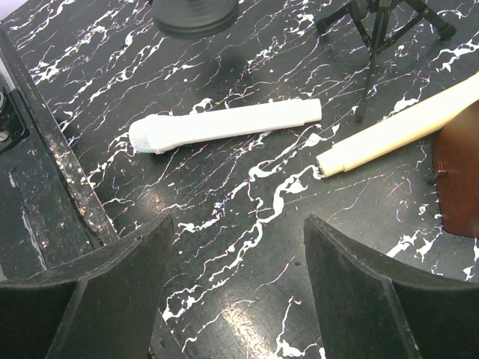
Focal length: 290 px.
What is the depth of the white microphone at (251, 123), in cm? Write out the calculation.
Actual size ≈ 23.2 cm
Edges: (129, 137), (321, 116)
Size in pixels = √((321 − 129)² + (137 − 116)²) = 193 px
Depth = focal length × actual size / size in pixels = 290 × 23.2 / 193 = 34.9 cm
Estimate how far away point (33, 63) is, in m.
0.539
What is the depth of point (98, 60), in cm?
49.5
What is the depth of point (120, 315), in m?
0.085
